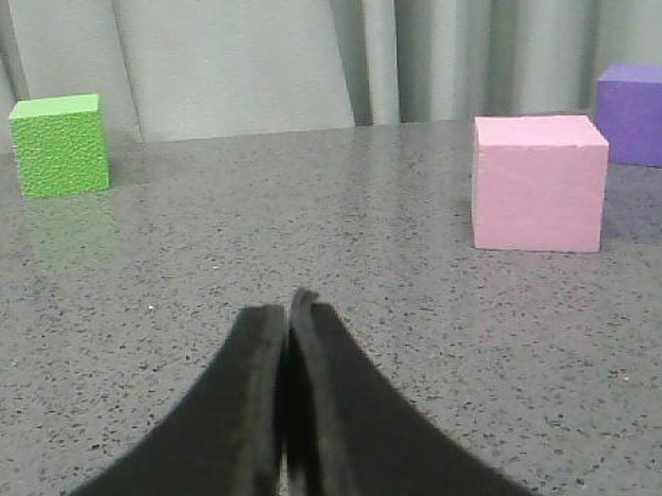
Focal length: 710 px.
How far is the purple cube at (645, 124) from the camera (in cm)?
51.4
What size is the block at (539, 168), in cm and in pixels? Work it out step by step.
Real size ≈ 7.6 cm
Opposite edges: (537, 250), (541, 118)
Apparent size = √((541 - 537)² + (250 - 118)²) = 132 px
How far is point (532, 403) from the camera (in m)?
0.259
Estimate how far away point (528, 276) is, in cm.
35.2
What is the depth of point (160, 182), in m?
0.528
